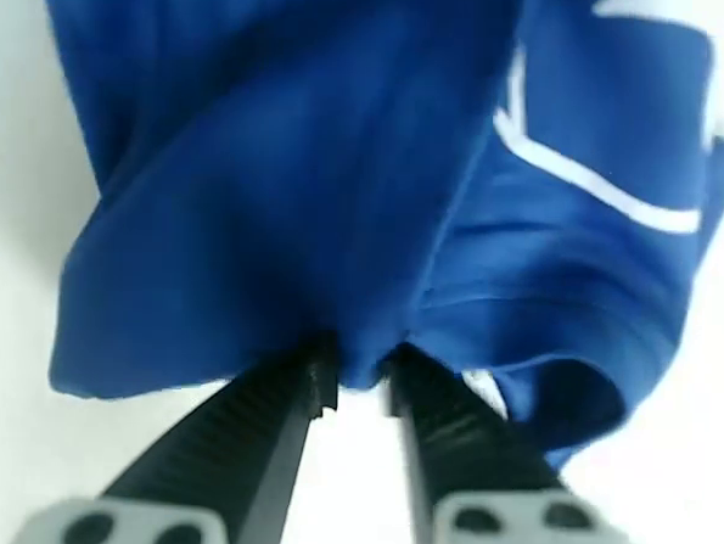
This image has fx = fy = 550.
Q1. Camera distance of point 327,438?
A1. Approximately 18.4 cm

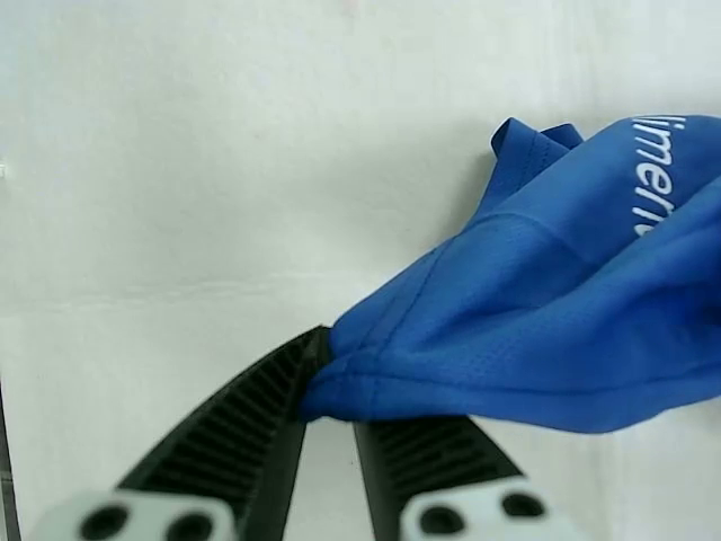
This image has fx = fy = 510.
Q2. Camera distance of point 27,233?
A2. Approximately 36.7 cm

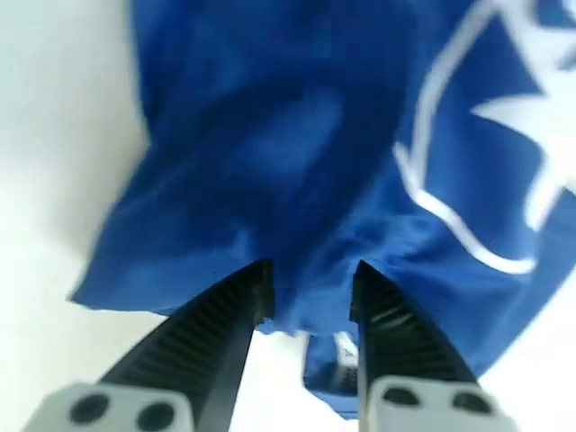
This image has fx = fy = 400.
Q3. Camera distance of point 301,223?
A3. Approximately 14.2 cm

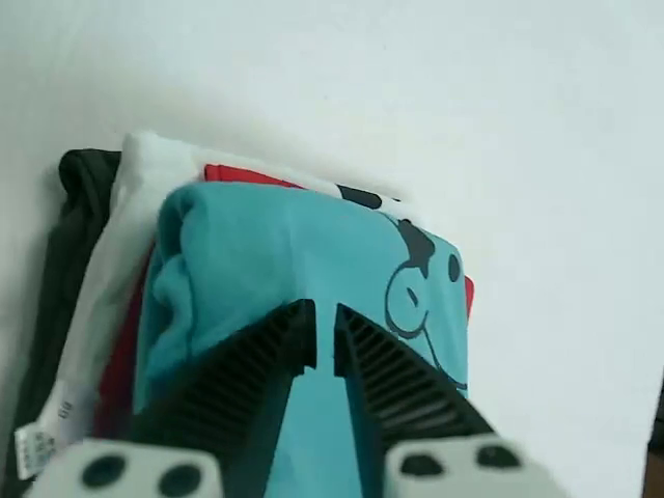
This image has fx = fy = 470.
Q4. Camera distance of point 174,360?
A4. Approximately 12.8 cm

